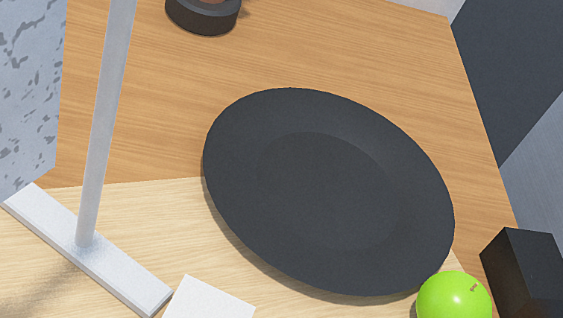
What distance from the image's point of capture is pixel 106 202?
1.849 feet

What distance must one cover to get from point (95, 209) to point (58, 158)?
12.2cm

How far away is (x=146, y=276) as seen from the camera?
514 millimetres

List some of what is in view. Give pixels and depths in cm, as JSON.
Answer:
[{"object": "block", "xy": [529, 278], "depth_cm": 59.1}, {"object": "plate", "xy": [328, 191], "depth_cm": 64.9}]

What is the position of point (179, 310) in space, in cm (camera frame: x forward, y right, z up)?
(47.2, -7.3, -10.8)

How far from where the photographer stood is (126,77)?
26.64 inches

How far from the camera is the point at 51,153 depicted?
363 mm

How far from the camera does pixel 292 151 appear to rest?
0.671 meters

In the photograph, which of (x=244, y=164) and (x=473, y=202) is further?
(x=473, y=202)

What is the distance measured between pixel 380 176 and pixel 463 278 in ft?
0.538

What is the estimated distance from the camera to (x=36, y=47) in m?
0.298

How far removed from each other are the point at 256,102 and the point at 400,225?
19.3 centimetres

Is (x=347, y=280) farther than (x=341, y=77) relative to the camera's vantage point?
No

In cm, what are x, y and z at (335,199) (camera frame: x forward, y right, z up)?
(64.4, 5.2, -4.0)

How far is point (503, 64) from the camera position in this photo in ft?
7.089

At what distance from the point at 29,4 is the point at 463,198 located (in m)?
0.541

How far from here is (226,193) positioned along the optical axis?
59.4 cm

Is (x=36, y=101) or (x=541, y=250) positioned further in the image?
(x=541, y=250)
